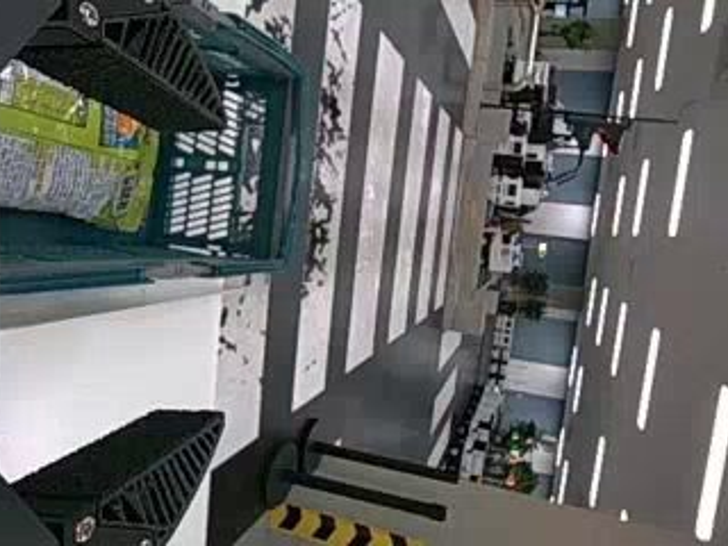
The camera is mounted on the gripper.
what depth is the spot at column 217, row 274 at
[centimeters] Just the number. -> 40.6
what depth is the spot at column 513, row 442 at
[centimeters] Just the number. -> 1011.5
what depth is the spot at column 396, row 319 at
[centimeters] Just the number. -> 438.8
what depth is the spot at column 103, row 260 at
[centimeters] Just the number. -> 32.4
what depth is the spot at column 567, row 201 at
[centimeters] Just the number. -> 1327.6
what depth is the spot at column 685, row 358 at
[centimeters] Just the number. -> 452.7
